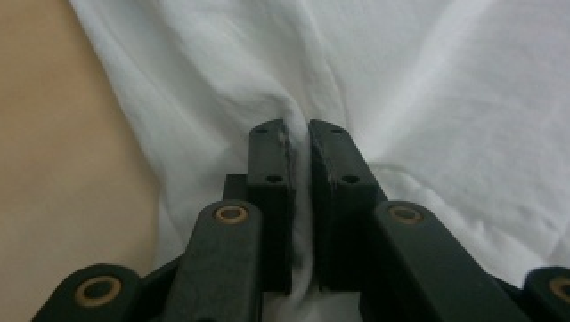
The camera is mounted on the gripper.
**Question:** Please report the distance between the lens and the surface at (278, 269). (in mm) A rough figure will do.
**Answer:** 82

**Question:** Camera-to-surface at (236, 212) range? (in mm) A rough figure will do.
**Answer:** 74

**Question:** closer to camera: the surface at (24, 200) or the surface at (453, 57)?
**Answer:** surface at (24, 200)

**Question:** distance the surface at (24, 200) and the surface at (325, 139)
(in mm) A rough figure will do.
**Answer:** 91

